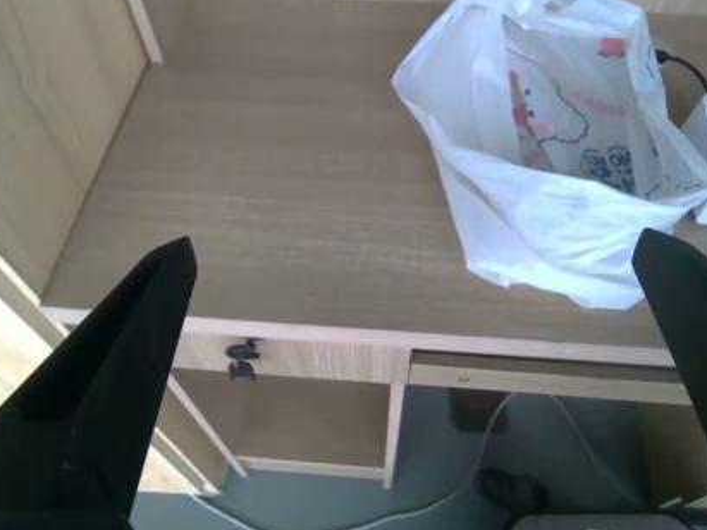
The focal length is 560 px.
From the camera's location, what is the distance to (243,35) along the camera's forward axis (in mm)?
679

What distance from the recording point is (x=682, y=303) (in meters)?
0.109

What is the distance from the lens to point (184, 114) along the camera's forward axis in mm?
600

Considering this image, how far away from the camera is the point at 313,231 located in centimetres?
51.1

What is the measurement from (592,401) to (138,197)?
3.155ft

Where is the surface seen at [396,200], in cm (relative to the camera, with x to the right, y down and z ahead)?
(3.9, -6.0, 53.3)

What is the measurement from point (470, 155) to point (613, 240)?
0.125 m

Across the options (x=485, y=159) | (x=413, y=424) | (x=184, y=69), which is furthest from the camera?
(x=413, y=424)

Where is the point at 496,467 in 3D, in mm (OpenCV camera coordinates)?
(266, 380, 1060)

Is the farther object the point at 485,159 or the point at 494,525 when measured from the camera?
the point at 494,525

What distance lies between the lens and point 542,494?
40.52 inches

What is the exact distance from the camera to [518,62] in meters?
0.594

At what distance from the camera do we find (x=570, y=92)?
0.598 metres

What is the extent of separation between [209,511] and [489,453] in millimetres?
531

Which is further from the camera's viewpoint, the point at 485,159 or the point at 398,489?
the point at 398,489

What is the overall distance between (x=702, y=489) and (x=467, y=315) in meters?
0.671

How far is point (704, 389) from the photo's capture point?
10.2 cm

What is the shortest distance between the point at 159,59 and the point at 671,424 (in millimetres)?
977

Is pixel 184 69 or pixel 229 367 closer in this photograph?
pixel 229 367

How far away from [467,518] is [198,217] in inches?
30.71

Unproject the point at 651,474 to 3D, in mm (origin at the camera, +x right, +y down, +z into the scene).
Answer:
(542, 382, 1025)

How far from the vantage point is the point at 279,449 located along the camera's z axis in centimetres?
98.5

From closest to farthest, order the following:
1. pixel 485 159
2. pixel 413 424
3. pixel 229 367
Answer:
1. pixel 485 159
2. pixel 229 367
3. pixel 413 424
